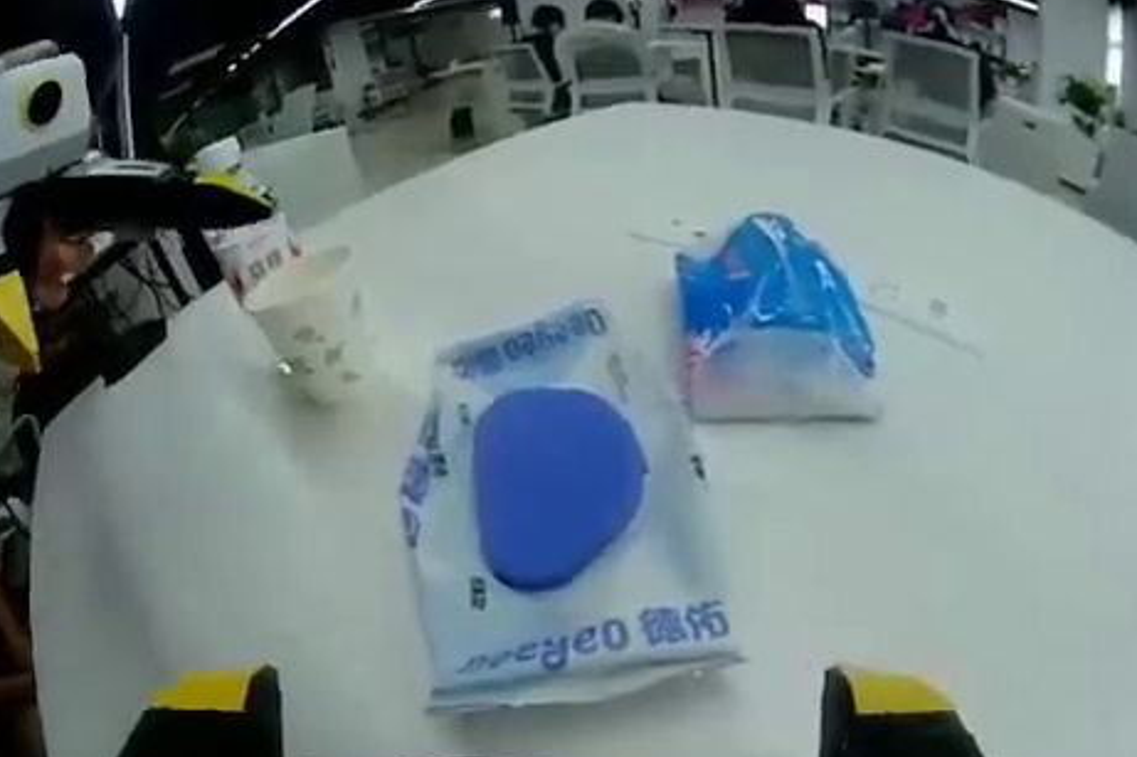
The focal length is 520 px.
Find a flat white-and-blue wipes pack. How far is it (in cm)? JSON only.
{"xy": [556, 496], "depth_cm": 21.3}
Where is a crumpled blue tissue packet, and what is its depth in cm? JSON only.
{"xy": [773, 316], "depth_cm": 21.4}
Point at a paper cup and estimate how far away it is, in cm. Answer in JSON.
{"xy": [314, 324], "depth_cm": 26.2}
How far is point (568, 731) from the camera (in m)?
0.160
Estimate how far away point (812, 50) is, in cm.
154.1
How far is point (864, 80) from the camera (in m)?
1.794
